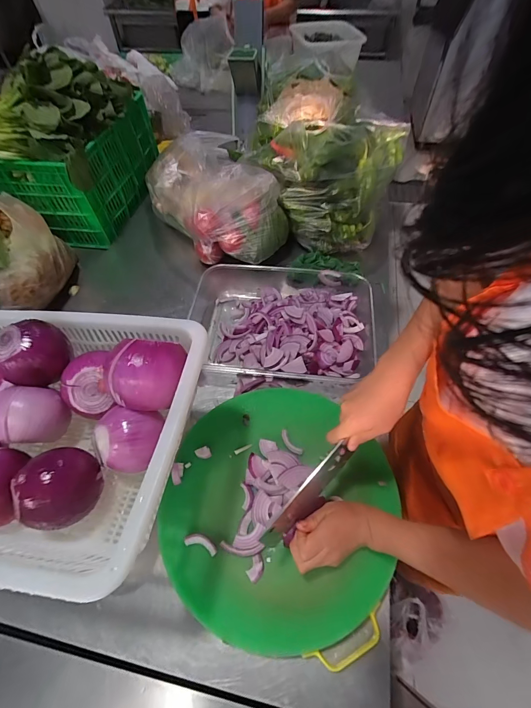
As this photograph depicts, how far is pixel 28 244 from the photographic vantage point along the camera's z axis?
0.80m

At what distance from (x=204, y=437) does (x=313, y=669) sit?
1.182 feet

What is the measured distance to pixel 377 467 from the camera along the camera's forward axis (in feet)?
1.78

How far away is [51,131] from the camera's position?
0.80 metres

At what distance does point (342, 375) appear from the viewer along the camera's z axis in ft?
2.19

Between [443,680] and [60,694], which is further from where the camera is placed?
[443,680]

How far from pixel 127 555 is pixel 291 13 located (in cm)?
225.0

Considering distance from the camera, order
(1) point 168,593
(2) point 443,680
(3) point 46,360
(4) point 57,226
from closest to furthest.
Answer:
1. (3) point 46,360
2. (1) point 168,593
3. (4) point 57,226
4. (2) point 443,680

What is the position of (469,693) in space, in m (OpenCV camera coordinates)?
(0.647, 1.071, 1.016)

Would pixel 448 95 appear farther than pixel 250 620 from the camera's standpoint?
Yes

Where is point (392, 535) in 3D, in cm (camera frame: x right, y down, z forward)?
(17.0, 24.2, 42.9)

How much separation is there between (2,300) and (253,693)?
0.87 metres

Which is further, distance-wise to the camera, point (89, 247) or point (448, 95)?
point (448, 95)

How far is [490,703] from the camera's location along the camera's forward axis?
0.99 m

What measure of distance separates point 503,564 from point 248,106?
1420 millimetres

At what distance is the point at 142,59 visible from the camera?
1.58 meters

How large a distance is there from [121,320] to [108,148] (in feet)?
2.44

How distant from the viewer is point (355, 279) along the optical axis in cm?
76.1

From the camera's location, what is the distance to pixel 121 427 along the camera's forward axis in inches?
15.13

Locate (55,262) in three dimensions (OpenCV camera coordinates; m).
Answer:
(-0.538, -0.234, 0.838)

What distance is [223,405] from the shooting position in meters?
0.62

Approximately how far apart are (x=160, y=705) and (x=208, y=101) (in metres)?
1.88

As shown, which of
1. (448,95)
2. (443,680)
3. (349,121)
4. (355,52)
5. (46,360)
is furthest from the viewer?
(448,95)
